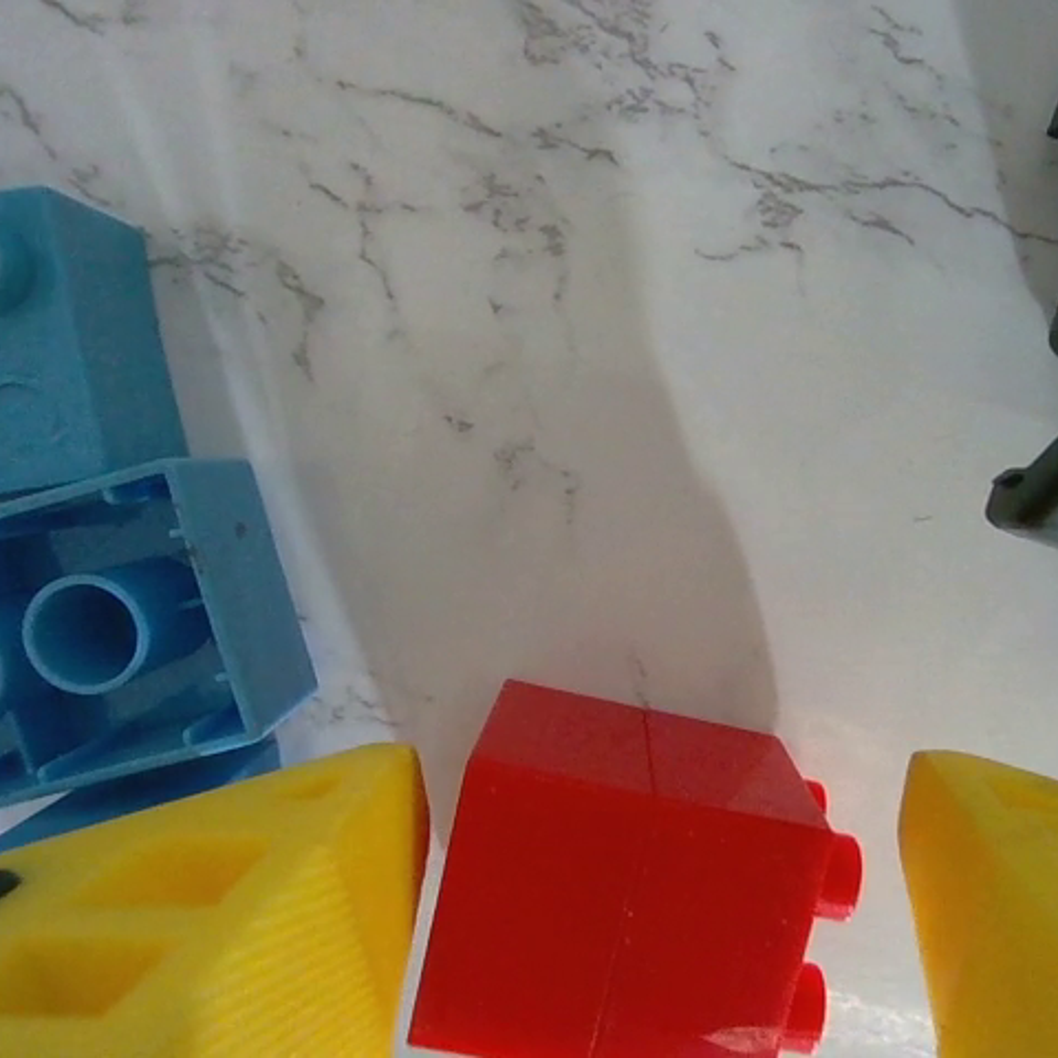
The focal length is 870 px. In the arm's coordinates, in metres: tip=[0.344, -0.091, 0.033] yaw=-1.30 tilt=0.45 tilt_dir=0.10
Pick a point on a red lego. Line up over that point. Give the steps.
Red lego: pixel (616, 880)
Spot straight below the gripper: (664, 794)
Error right in the picture: about -0.005 m
Error up in the picture: about -0.006 m
Picture right, in the arm's axes = (cos(yaw), sin(yaw)) = (cos(-1.30), sin(-1.30)) = (0.267, -0.964)
Picture up, in the arm's axes = (-sin(yaw), cos(yaw)) = (0.964, 0.267)
Move = error right * picture right + error up * picture up = -0.005 * (0.267, -0.964) + (-0.006) * (0.964, 0.267) = (-0.007, 0.003) m
New position = tip + move = (0.344, -0.091) + (-0.007, 0.003) = (0.337, -0.088) m
Distance to move = sqrt((-0.007)^2 + 0.003^2) = 0.008 m
Lined up already (within 0.02 m)? 0.008 < 0.02, so yes
